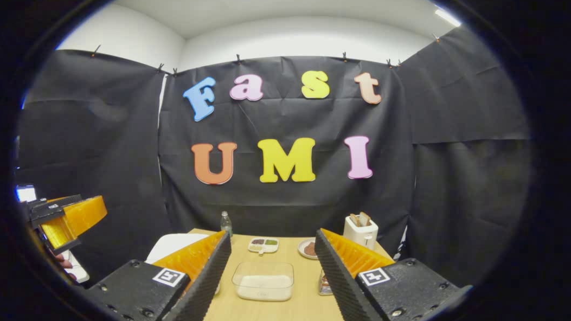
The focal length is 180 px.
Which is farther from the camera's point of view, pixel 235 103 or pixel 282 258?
pixel 235 103

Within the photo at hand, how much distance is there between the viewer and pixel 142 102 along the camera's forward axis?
0.898 meters

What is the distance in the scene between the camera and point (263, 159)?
111.4 cm

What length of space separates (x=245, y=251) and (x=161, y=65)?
1752mm

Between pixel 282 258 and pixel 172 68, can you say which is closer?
pixel 282 258

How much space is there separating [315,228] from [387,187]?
1.945 feet

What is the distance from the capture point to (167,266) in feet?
0.220

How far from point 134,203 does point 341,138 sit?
5.224 feet

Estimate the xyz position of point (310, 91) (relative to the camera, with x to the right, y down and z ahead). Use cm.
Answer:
(18.6, -55.2, 114.4)

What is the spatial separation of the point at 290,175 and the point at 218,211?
0.559 meters

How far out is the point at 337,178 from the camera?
1084 mm

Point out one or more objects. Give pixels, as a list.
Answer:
- small chopstick holder (324, 284)

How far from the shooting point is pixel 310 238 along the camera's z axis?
871 millimetres

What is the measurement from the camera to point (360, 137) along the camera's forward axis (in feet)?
3.596

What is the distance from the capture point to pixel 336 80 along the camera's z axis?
1.146 metres

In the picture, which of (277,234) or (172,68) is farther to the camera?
(172,68)

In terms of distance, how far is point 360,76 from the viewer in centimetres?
114.0

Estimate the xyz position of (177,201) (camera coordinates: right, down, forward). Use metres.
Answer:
(-0.780, 0.339, 1.049)
